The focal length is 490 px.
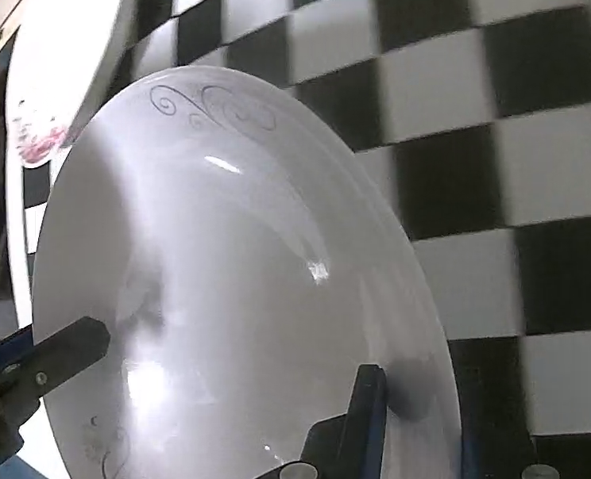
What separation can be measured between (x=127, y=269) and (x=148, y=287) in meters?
0.014

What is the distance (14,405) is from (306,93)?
0.194 m

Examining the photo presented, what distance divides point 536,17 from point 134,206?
167 mm

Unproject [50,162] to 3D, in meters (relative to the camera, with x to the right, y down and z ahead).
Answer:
(-0.217, -0.066, 0.390)

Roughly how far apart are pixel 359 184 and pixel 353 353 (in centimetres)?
5.3

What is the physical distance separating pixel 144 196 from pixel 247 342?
0.066 m

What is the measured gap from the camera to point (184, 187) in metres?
0.168

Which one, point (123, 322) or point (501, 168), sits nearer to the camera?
point (501, 168)

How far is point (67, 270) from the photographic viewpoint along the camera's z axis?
19.5 cm

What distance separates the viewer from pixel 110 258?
0.632ft

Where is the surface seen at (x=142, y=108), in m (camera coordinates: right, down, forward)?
(-0.051, -0.041, 0.150)

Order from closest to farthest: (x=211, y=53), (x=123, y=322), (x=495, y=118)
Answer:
(x=495, y=118) < (x=123, y=322) < (x=211, y=53)

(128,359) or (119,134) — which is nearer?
(119,134)

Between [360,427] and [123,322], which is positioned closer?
[360,427]

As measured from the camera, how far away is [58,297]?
0.199 metres

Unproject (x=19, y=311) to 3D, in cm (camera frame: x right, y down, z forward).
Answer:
(-28.0, 6.6, 43.3)

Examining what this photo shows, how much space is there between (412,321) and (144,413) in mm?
145

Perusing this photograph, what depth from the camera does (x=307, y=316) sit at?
14.4cm

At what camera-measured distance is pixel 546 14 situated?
155 mm

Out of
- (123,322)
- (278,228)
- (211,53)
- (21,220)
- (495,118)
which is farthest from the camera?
(21,220)

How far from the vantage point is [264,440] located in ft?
0.542

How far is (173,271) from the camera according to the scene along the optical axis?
17.9 cm

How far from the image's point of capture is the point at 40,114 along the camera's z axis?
38.4 centimetres
